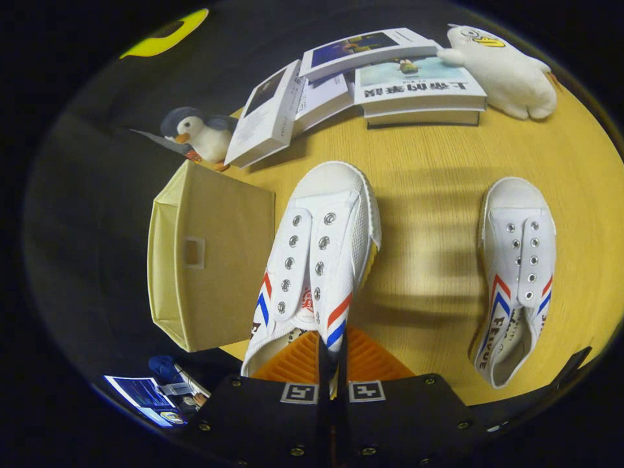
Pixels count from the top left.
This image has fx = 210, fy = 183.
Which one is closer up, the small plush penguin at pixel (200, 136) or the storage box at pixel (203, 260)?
It's the storage box.

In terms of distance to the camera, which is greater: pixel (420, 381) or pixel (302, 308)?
Pixel (302, 308) is more distant.

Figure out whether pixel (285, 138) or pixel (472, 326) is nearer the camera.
Pixel (472, 326) is closest.

